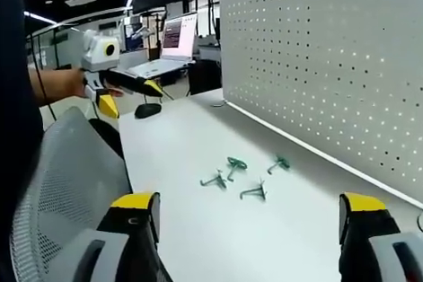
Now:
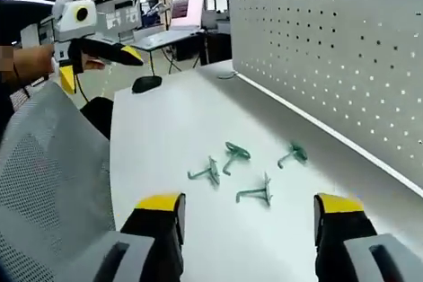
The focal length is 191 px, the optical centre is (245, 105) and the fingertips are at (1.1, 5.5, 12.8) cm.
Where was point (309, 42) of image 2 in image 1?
[296, 81]
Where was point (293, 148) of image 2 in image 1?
[278, 160]
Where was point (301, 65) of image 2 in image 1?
[288, 98]
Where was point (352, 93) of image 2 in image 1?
[331, 121]
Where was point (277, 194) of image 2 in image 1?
[270, 191]
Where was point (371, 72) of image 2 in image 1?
[345, 104]
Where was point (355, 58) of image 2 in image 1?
[332, 94]
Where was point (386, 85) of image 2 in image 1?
[357, 113]
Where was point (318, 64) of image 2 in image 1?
[304, 98]
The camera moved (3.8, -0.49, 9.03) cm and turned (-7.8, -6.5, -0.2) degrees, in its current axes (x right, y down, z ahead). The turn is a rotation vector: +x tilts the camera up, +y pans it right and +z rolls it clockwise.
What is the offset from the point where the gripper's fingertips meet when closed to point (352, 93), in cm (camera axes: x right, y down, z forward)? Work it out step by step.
Same point in image 1: (331, 121)
Lens distortion: too large to triangulate
Depth ≈ 25.9 cm
Right of the camera ≈ 16.4 cm
Down from the camera ≈ -1.8 cm
From the fingertips = (right, down, depth) - fingertips = (16.4, -1.8, 25.9) - (1.1, 5.5, 12.8) = (15.3, -7.3, 13.1) cm
Between the fingers? no
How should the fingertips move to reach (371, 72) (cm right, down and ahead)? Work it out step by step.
Same point in image 1: (345, 104)
Lens distortion: too large to triangulate
Depth ≈ 22.0 cm
Right of the camera ≈ 17.4 cm
Down from the camera ≈ -4.7 cm
From the fingertips = (right, down, depth) - fingertips = (17.4, -4.7, 22.0) - (1.1, 5.5, 12.8) = (16.3, -10.2, 9.2) cm
Between the fingers? no
